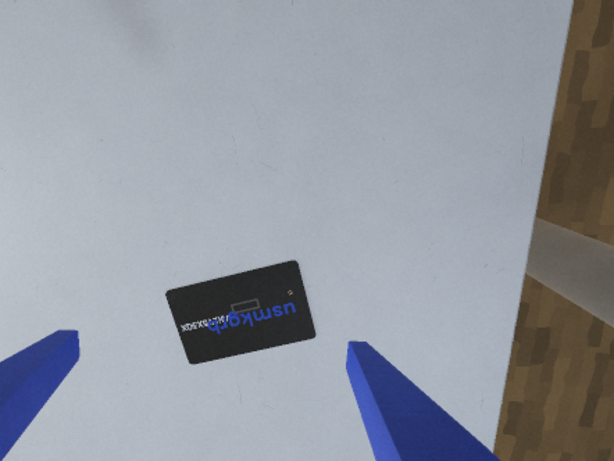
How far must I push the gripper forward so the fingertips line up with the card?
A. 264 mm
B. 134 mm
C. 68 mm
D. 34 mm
B. 134 mm
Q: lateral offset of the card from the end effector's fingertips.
3 mm to the right
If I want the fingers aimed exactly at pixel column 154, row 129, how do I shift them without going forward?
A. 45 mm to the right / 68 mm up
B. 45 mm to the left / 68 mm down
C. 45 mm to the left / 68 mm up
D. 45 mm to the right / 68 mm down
C. 45 mm to the left / 68 mm up
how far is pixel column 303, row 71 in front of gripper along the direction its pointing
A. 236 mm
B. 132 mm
B. 132 mm
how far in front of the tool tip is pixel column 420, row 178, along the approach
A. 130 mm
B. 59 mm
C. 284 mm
A. 130 mm
